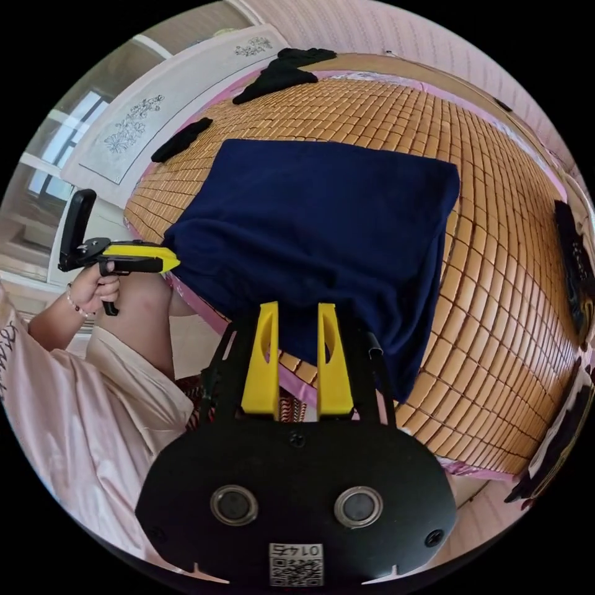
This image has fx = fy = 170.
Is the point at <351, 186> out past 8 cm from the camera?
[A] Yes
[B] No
A

